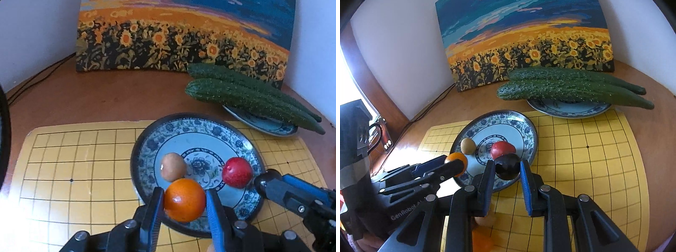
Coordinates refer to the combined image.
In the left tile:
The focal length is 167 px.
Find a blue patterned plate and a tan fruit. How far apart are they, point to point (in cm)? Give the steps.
Blue patterned plate: pixel (147, 152), depth ≈ 17.1 cm
Tan fruit: pixel (173, 170), depth ≈ 14.6 cm
Difference in the image plane ≈ 3.3 cm
Depth difference = 17.1 - 14.6 = 2.5 cm
Straight-line distance = sqrt(difference in the image plane^2 + depth difference^2) = sqrt(3.3^2 + 2.5^2) = 4.1 cm
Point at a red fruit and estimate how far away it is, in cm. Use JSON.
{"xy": [236, 172], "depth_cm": 15.3}
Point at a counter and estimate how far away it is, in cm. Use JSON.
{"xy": [109, 100], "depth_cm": 22.6}
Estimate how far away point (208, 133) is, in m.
0.21
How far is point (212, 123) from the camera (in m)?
0.21
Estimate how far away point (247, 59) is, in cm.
31.5
